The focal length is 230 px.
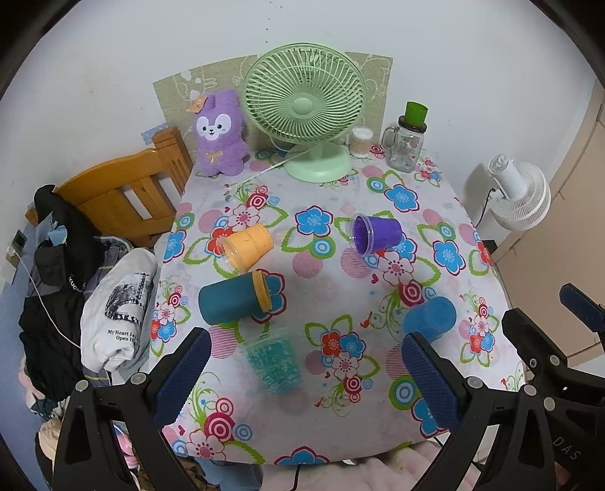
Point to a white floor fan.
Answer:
(518, 196)

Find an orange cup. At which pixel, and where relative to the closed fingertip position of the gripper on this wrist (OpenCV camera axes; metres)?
[247, 247], offset (-0.093, -0.060, 0.237)

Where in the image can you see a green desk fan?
(304,104)

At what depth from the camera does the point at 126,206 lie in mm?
647

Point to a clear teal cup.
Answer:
[274,362]

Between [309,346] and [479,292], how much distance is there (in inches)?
13.80

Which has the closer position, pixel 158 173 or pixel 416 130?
pixel 416 130

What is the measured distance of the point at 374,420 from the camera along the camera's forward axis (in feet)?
0.909

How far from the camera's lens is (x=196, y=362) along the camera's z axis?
0.092 meters

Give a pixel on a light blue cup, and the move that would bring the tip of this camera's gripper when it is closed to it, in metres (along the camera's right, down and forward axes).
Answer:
[430,316], offset (0.171, 0.038, 0.146)

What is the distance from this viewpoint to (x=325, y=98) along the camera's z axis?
306 millimetres

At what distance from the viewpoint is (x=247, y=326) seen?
1.180 ft

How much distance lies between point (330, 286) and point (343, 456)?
28.2 cm

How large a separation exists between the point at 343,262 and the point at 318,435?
294 millimetres

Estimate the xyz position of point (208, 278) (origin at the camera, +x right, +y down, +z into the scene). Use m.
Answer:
(-0.178, 0.029, 0.405)

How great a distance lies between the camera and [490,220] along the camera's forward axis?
3.266ft

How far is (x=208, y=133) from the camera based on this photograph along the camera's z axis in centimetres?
45.4

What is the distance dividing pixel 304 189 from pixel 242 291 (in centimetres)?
29.4

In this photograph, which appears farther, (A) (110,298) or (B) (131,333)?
(A) (110,298)

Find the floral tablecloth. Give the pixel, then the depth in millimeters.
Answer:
[329, 279], 398 millimeters

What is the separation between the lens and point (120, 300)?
466 millimetres

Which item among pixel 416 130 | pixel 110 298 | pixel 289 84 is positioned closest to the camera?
pixel 289 84

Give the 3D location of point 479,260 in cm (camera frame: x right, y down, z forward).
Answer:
(38.5, -0.7, 40.5)
